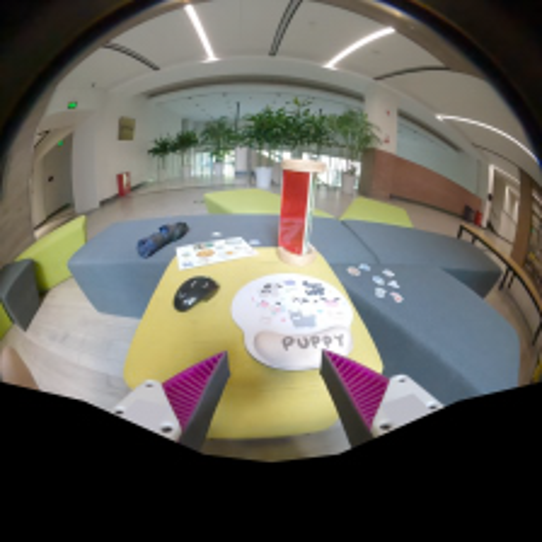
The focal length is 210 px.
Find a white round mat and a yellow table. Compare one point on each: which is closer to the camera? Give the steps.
White round mat: pixel (293, 315), depth ≈ 36.1 cm
Yellow table: pixel (182, 339), depth ≈ 30.6 cm
Compare the depths: 30.6 < 36.1
Closer to the camera: yellow table
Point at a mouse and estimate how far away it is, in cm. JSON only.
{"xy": [194, 296], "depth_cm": 37.2}
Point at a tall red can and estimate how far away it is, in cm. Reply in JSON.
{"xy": [296, 204], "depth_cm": 46.3}
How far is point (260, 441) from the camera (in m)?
0.472
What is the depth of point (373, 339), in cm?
49.9
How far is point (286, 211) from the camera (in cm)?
49.3
